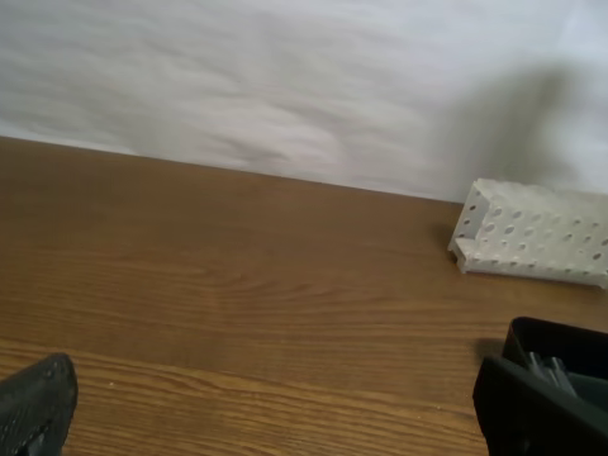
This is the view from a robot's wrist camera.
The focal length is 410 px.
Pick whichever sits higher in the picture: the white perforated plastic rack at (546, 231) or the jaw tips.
the white perforated plastic rack at (546, 231)
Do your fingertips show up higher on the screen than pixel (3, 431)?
yes
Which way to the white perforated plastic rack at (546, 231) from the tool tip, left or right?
right
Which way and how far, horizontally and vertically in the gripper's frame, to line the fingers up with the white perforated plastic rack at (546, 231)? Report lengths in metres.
right by 0.284 m / down by 0.121 m
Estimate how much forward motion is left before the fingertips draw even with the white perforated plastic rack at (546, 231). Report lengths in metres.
about 0.327 m
